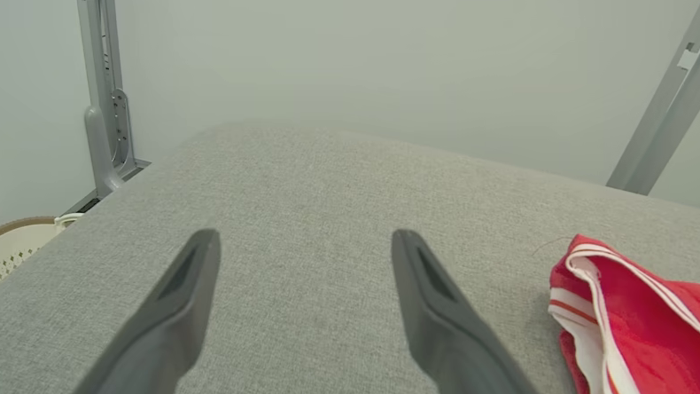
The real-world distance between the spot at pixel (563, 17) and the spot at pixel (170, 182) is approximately 63.5 centimeters.
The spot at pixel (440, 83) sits 77.6 centimeters from the camera.
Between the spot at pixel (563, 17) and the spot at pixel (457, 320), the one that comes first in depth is the spot at pixel (457, 320).
